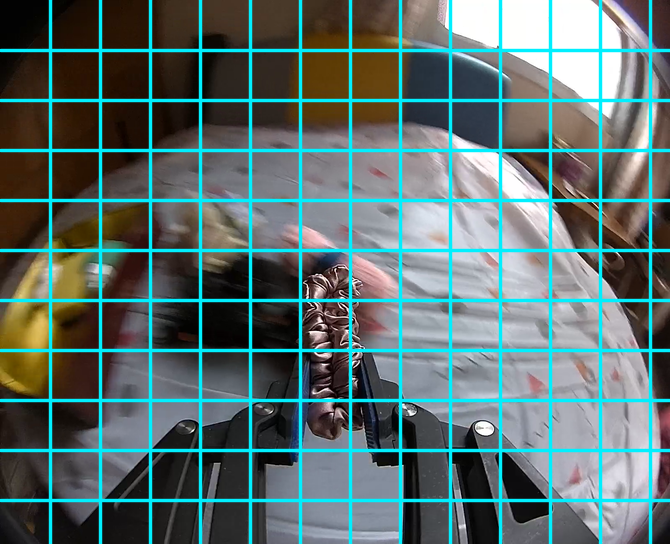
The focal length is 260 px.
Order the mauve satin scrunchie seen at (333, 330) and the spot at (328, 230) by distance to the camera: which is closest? The mauve satin scrunchie seen at (333, 330).
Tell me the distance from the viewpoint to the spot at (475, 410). 0.180 m.
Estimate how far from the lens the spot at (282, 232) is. 0.308 m.
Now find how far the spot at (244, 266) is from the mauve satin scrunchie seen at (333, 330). 0.134 m.
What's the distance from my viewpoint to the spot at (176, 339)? 0.203 m.
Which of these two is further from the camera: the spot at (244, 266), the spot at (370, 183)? The spot at (370, 183).
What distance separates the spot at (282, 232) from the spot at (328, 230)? 0.056 m.
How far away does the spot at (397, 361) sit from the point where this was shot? 0.210 m.
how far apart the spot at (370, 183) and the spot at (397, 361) 0.314 m.
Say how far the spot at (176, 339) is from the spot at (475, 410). 0.273 m.
